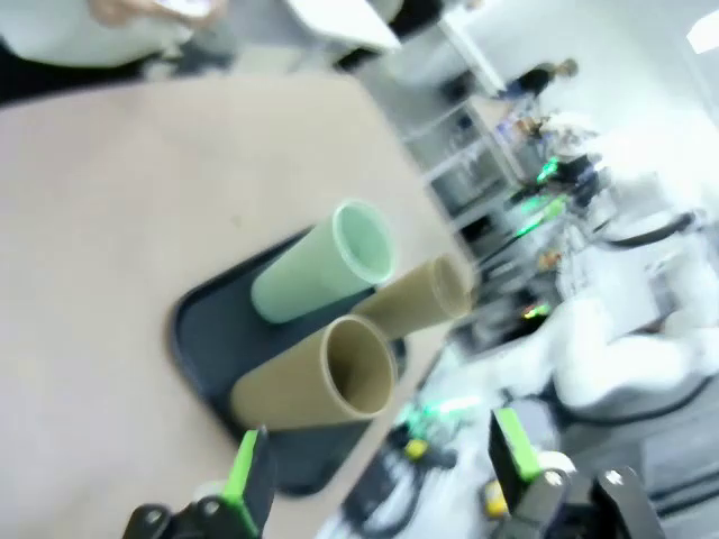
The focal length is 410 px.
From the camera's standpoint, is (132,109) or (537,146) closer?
(132,109)

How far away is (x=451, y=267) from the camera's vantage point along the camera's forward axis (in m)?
0.53

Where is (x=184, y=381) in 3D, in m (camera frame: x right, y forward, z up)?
(-0.173, 0.373, -0.103)

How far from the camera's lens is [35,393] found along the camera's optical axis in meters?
0.26

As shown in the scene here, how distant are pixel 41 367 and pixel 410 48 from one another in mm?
3937

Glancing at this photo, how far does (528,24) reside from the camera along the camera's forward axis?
139.00 inches

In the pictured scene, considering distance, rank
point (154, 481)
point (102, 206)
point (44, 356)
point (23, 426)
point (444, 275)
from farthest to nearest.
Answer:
point (444, 275) > point (102, 206) > point (154, 481) > point (44, 356) > point (23, 426)

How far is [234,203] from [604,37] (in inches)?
180.15

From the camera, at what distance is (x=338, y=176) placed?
0.71 metres

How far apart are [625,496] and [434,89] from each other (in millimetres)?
4723

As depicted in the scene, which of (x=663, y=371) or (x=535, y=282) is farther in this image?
(x=535, y=282)

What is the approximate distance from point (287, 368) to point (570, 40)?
15.325 feet

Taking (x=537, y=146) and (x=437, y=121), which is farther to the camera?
(x=437, y=121)

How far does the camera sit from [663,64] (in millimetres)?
2905

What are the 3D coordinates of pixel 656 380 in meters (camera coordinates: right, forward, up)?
(0.589, 0.640, -0.204)

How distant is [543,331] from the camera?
2.684 feet

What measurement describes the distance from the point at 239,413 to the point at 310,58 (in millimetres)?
1259

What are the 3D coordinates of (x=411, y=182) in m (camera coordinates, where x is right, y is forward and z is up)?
(0.121, 0.918, 0.217)

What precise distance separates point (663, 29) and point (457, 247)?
12.866 ft

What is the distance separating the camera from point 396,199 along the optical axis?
832 millimetres

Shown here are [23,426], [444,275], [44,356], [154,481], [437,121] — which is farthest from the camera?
[437,121]

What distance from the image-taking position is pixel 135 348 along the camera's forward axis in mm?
347

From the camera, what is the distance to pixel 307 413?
1.068 ft
